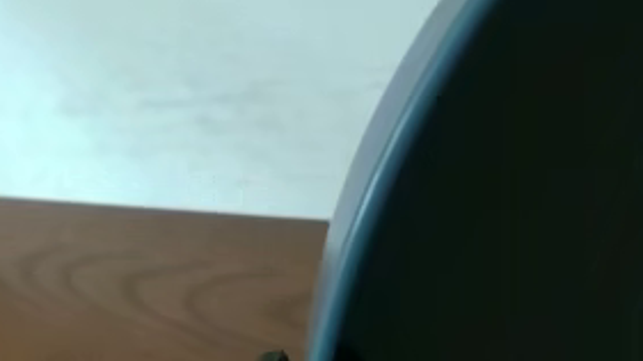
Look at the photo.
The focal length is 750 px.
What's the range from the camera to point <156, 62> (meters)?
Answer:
approximately 0.656 meters
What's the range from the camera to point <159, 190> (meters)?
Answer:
approximately 0.808 meters
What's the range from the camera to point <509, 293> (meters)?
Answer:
approximately 0.110 meters
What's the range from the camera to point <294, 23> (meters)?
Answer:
approximately 0.542 meters
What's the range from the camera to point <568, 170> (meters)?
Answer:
approximately 0.107 meters
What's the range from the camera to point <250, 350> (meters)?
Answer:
approximately 0.600 meters
